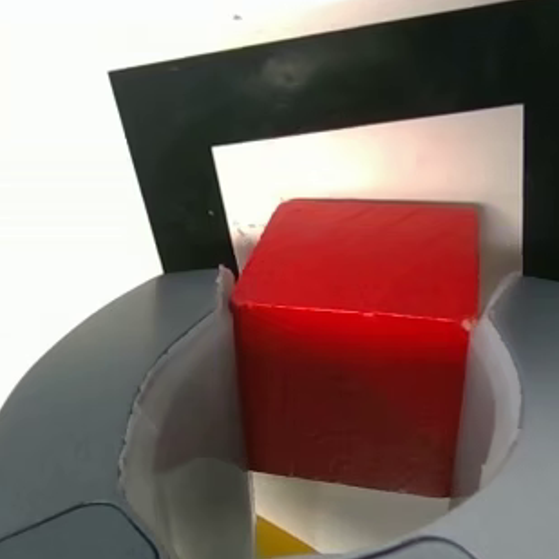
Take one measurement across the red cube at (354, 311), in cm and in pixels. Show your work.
Physical size ≈ 5.6 cm
Edge pixels: (330, 481), (370, 202)
Size in the image = √((370 - 330)² + (481 - 202)²) = 282 px
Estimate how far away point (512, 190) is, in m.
0.14
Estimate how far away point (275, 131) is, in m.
0.14
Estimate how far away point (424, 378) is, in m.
0.12
